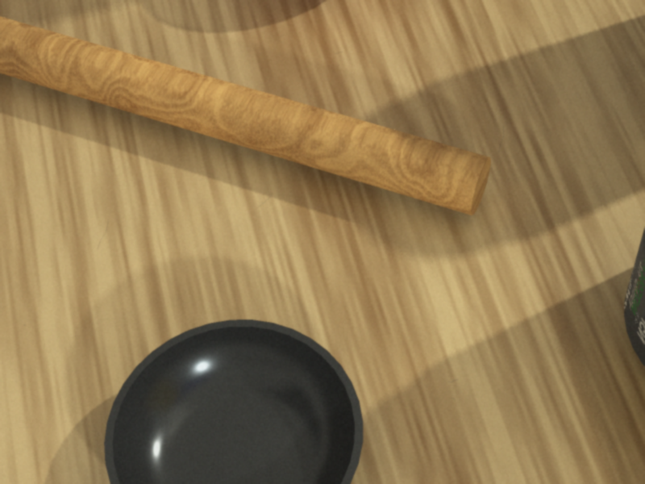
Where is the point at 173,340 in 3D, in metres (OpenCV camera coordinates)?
(-0.055, 0.037, 0.456)

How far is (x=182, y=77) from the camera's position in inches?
20.65

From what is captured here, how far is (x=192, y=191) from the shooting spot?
52.3 cm

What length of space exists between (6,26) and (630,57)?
27.8cm

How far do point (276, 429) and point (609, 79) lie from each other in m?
0.219

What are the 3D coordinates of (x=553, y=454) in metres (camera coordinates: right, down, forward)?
(0.084, 0.077, 0.447)

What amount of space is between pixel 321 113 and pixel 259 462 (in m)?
0.149

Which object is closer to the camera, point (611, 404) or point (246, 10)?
point (611, 404)

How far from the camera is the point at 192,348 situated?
46.0cm

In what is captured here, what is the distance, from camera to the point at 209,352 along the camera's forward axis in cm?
46.2

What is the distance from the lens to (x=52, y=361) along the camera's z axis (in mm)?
481

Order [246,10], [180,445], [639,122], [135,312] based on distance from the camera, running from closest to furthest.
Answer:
[180,445], [135,312], [639,122], [246,10]

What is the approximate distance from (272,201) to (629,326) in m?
0.155

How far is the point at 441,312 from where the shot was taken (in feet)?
1.582

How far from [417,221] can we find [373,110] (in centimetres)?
6.2

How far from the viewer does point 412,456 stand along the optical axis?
1.476ft

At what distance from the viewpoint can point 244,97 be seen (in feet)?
1.694

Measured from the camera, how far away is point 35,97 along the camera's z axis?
21.95 inches

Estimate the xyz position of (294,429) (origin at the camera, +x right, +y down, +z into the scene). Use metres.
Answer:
(-0.010, 0.069, 0.454)

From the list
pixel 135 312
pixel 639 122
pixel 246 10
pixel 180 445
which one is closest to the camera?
pixel 180 445

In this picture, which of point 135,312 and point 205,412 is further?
point 135,312

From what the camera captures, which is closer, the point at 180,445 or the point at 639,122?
the point at 180,445

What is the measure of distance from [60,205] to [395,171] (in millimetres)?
144
